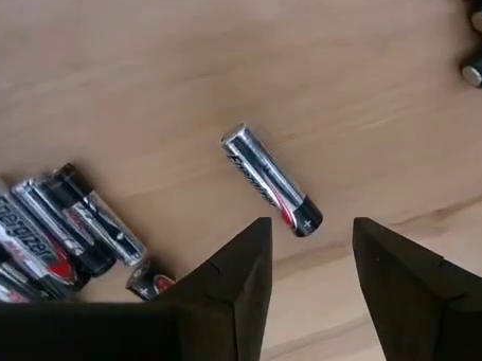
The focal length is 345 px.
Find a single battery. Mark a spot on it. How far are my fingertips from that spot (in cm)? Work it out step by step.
Where the fingertips would meet: at (312, 233), depth ~ 11.0 cm
Single battery: at (269, 181), depth ~ 12.4 cm
Ahead = object depth - fingertip depth = 12.4 - 11.0 = 1.4 cm
Right of the fingertips ~ -1.4 cm
Down from the fingertips ~ -1.6 cm
Straight-line distance = sqrt(ahead**2 + right**2 + down**2) = sqrt(1.4**2 + (-1.4)**2 + (-1.6)**2) = 2.5 cm
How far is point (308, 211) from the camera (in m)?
0.13
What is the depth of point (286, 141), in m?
0.13
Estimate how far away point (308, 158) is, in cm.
13.3
